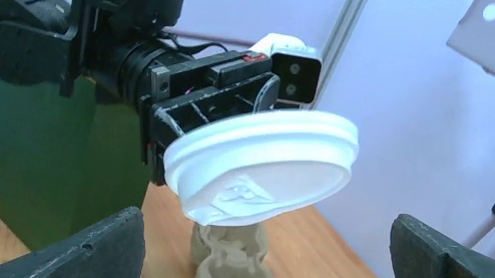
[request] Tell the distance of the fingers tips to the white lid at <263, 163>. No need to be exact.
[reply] around 1in
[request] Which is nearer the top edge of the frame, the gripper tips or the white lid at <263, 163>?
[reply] the white lid at <263, 163>
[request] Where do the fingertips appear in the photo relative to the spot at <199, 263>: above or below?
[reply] above
